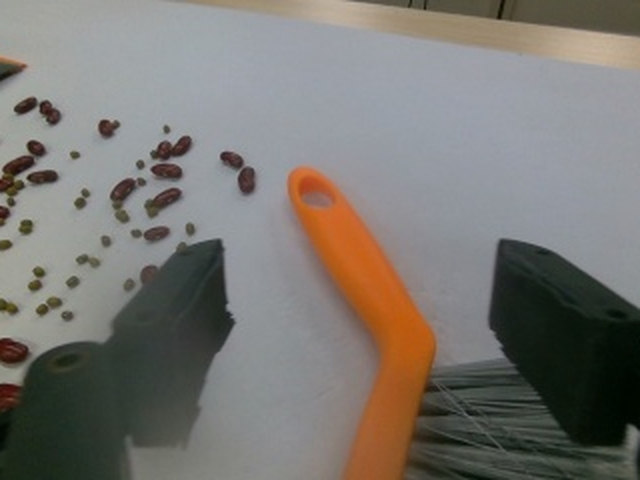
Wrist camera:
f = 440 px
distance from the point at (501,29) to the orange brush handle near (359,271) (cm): 31.6
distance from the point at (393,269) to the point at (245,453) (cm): 9.2
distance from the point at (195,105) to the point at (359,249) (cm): 17.3
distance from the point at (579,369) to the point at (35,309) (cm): 20.0
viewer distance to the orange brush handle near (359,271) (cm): 17.0
